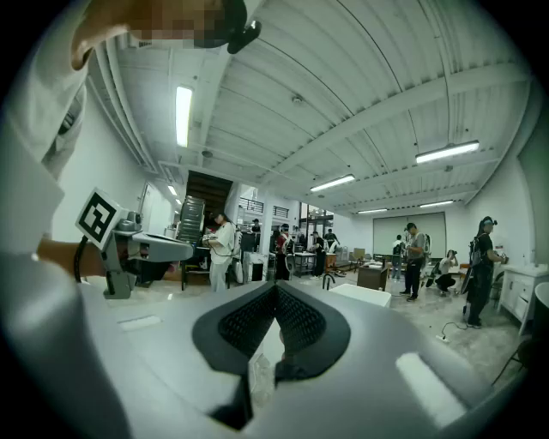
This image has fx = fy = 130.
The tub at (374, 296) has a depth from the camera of 1.31 meters.
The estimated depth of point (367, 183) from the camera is 2.80 meters.
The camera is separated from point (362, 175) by 2.70 meters.
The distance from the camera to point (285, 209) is 5.36 meters.
